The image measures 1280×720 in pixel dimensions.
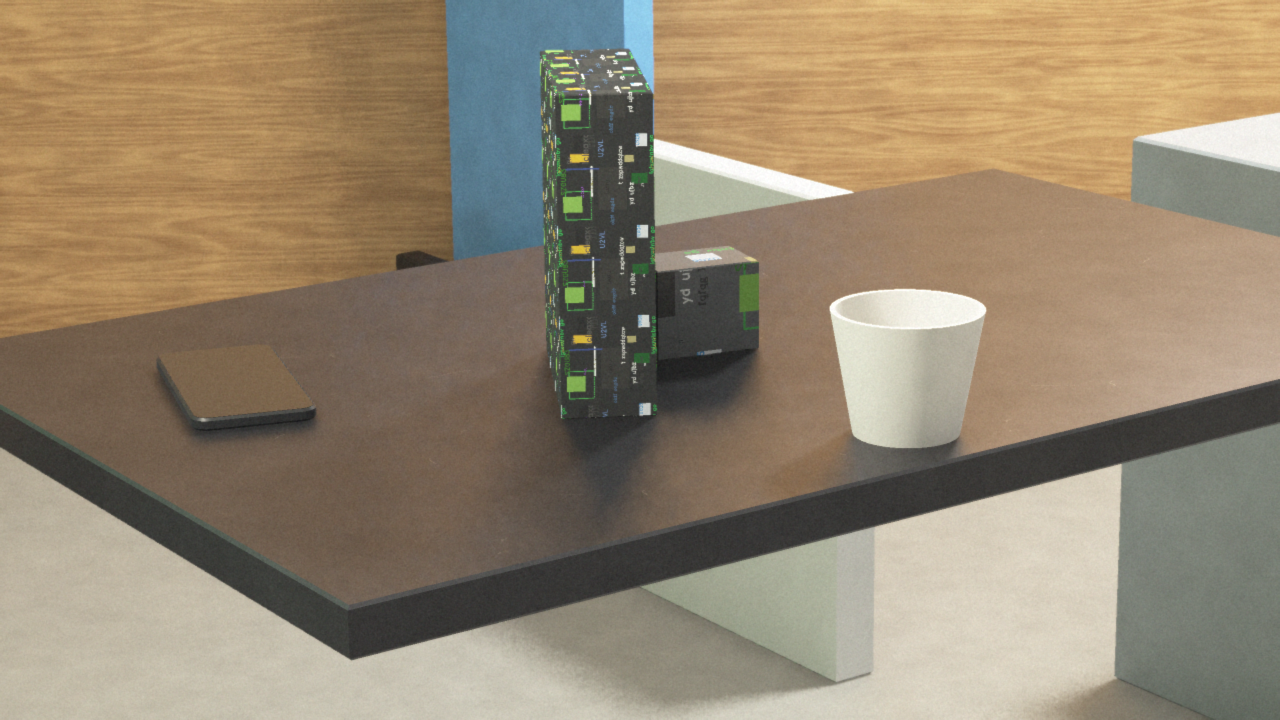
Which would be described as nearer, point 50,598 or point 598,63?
point 598,63

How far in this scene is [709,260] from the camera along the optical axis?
186.7 centimetres

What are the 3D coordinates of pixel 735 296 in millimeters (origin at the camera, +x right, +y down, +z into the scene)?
(63, -42, 1865)

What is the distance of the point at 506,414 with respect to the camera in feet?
5.719

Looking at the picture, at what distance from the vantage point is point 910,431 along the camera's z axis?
166.1 centimetres

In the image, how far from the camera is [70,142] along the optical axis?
4.709m

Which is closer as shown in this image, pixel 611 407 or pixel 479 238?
pixel 611 407

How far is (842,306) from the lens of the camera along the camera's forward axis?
169.7cm

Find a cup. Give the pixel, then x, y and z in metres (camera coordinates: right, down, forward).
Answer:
[907,365], at (0.155, 0.003, 1.643)

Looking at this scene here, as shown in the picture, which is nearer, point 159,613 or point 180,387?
point 180,387

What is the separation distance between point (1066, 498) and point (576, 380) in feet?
8.107

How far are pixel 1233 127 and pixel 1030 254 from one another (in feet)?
4.121

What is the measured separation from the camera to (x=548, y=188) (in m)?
1.786

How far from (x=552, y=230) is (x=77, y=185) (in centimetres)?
310.8

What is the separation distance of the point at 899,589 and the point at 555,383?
2.019 metres

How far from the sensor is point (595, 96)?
1679 mm

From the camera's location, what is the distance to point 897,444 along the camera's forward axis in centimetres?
166.6

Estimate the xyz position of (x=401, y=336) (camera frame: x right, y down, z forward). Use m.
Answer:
(-0.162, -0.016, 1.923)
